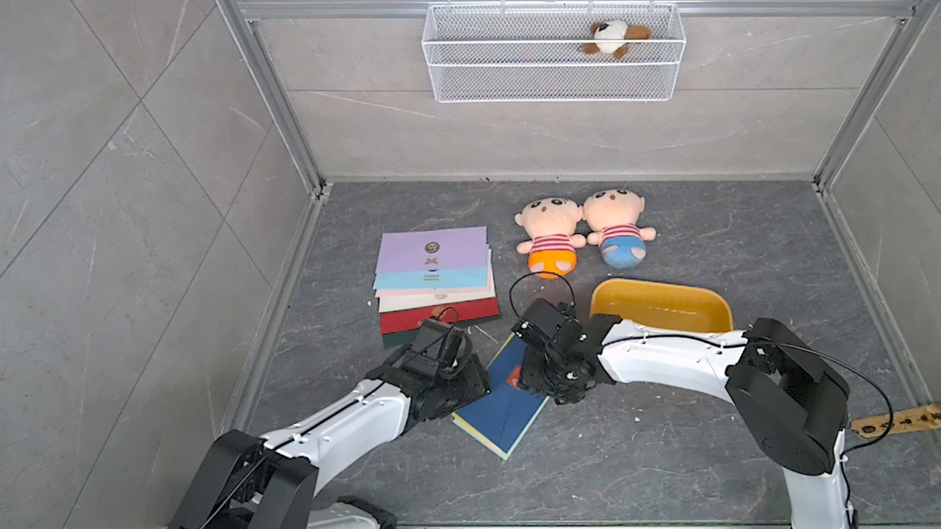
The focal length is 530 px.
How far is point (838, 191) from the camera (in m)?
1.26
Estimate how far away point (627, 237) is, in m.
1.04
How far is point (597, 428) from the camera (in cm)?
87.4
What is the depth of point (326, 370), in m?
0.94
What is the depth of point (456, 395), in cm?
77.9
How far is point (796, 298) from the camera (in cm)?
103.2
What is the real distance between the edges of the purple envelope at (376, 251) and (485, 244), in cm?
22.5
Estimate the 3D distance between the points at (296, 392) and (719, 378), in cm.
72.8
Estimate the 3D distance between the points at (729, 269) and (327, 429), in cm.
81.6
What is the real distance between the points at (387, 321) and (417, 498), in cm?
31.8
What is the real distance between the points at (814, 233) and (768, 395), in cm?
75.9
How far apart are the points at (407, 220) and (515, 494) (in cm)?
60.0
